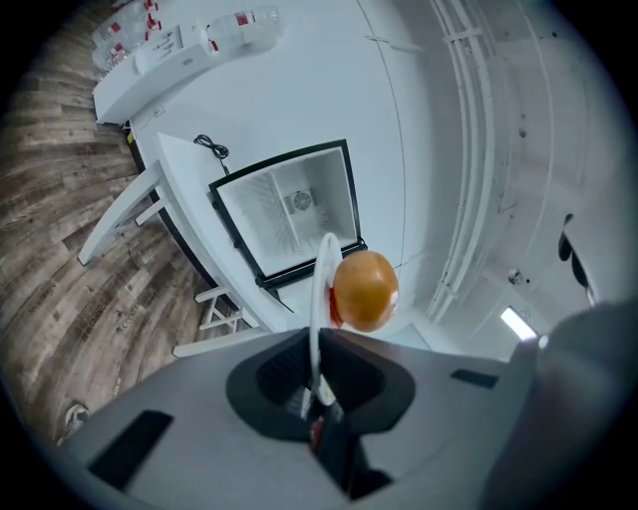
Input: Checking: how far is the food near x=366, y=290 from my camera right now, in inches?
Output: 4.9 inches.
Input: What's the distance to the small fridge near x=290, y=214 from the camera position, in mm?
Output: 680 millimeters.
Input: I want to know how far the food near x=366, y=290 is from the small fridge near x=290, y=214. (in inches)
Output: 24.4 inches.
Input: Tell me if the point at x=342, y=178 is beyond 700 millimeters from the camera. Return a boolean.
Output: False
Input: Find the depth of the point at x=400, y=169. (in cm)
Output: 107.3 centimeters.
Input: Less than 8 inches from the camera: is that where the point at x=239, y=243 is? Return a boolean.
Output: False
